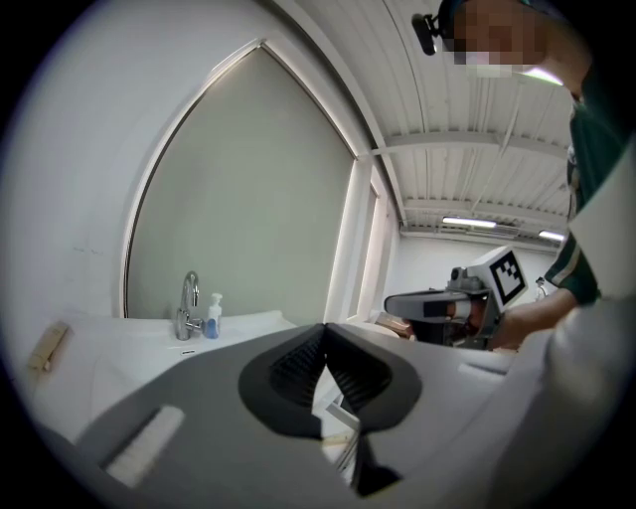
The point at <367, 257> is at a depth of 243.8 cm.
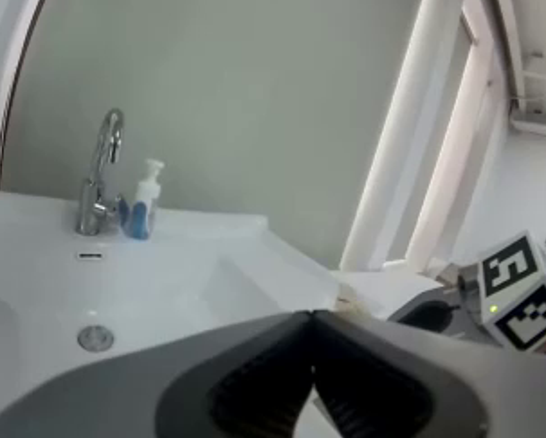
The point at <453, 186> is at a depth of 199.2 cm.
